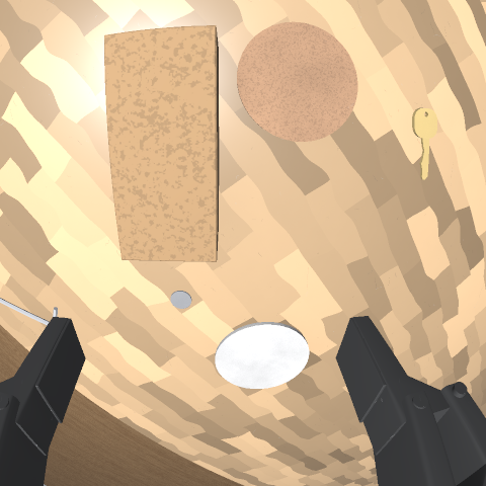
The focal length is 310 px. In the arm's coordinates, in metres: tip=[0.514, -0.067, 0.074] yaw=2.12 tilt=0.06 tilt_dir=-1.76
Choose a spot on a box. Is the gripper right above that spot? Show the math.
Box: at (164, 141)
Spot straight below the gripper: (219, 205)
Offset right in the image: about -0.028 m
Offset up in the image: about 0.054 m
Image right, in the arm's axes = (cos(yaw), sin(yaw)) = (cos(2.12), sin(2.12)) = (-0.522, 0.853)
Image up, in the arm's axes = (-sin(yaw), cos(yaw)) = (-0.853, -0.522)
Move = offset right * image right + offset up * image up = -0.028 * (-0.522, 0.853) + 0.054 * (-0.853, -0.522) = (-0.031, -0.052) m
Goal = tip + move = (0.514, -0.067) + (-0.031, -0.052) = (0.483, -0.119) m
Distance to move = sqrt((-0.031)^2 + (-0.052)^2) = 0.061 m
Lined up (within 0.02 m)? 0.061 >= 0.02, so no
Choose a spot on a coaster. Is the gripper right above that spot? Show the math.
Coaster: at (297, 81)
Spot straight below the gripper: (219, 205)
Offset right in the image: about 0.052 m
Offset up in the image: about 0.092 m
Image right, in the arm's axes = (cos(yaw), sin(yaw)) = (cos(2.12), sin(2.12)) = (-0.522, 0.853)
Image up, in the arm's axes = (-sin(yaw), cos(yaw)) = (-0.853, -0.522)
Move = offset right * image right + offset up * image up = 0.052 * (-0.522, 0.853) + 0.092 * (-0.853, -0.522) = (-0.106, -0.004) m
Goal = tip + move = (0.514, -0.067) + (-0.106, -0.004) = (0.408, -0.071) m
Distance to move = sqrt((-0.106)^2 + (-0.004)^2) = 0.106 m
Lined up (within 0.02 m)? 0.106 >= 0.02, so no
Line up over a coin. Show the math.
Coin: at (180, 299)
Spot straight below the gripper: (219, 205)
Offset right in the image: about -0.032 m
Offset up in the image: about -0.083 m
Image right, in the arm's axes = (cos(yaw), sin(yaw)) = (cos(2.12), sin(2.12)) = (-0.522, 0.853)
Image up, in the arm's axes = (-sin(yaw), cos(yaw)) = (-0.853, -0.522)
Move = offset right * image right + offset up * image up = -0.032 * (-0.522, 0.853) + (-0.083) * (-0.853, -0.522) = (0.088, 0.016) m
Goal = tip + move = (0.514, -0.067) + (0.088, 0.016) = (0.602, -0.051) m
Distance to move = sqrt(0.088^2 + 0.016^2) = 0.089 m
Lined up already (within 0.02 m)? 0.089 >= 0.02, so no
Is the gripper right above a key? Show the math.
Key: at (424, 132)
Spot straight below the gripper: (219, 205)
Offset right in the image: about 0.160 m
Offset up in the image: about 0.070 m
Image right, in the arm's axes = (cos(yaw), sin(yaw)) = (cos(2.12), sin(2.12)) = (-0.522, 0.853)
Image up, in the arm's axes = (-sin(yaw), cos(yaw)) = (-0.853, -0.522)
Move = offset right * image right + offset up * image up = 0.160 * (-0.522, 0.853) + 0.070 * (-0.853, -0.522) = (-0.143, 0.100) m
Goal = tip + move = (0.514, -0.067) + (-0.143, 0.100) = (0.371, 0.033) m
Distance to move = sqrt((-0.143)^2 + 0.100^2) = 0.174 m
Lined up (within 0.02 m)? 0.174 >= 0.02, so no
